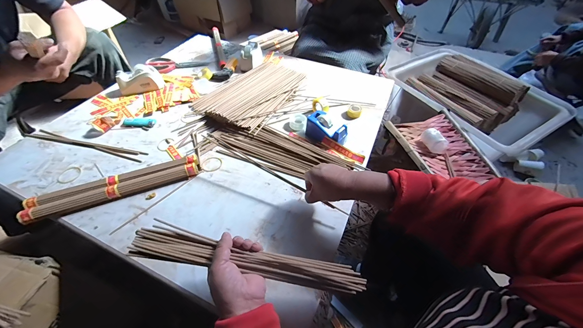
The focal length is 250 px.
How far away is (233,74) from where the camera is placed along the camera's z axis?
2.686ft

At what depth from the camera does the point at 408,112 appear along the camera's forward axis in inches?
40.60

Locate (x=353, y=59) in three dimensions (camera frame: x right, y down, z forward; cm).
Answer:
(22.2, -37.0, 88.0)

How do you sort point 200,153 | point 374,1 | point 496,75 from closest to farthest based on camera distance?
point 200,153 → point 374,1 → point 496,75

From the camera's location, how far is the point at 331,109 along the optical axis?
0.69 meters

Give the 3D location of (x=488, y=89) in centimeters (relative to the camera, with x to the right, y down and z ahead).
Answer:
(76.4, -29.0, 95.9)

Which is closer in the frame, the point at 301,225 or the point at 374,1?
the point at 301,225

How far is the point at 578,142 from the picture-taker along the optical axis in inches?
47.81

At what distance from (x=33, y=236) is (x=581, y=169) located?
7.174 feet

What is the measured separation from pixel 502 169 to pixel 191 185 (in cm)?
131.8

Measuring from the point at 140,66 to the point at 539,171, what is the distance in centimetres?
158.7

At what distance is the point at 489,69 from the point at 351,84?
67.4 centimetres

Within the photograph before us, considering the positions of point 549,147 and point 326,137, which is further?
point 549,147

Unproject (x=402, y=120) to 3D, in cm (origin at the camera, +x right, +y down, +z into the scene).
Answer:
(48.2, -19.0, 107.2)

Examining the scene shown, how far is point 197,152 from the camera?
1.928ft

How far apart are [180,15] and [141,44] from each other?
38.6 cm

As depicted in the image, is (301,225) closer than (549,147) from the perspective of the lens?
Yes

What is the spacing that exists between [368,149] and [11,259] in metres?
0.76

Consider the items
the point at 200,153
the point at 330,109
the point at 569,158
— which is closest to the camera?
the point at 200,153

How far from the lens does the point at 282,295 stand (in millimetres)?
393

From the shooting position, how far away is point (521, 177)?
3.584ft

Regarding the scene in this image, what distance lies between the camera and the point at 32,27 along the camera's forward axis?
3.464 feet

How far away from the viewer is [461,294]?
0.27 m
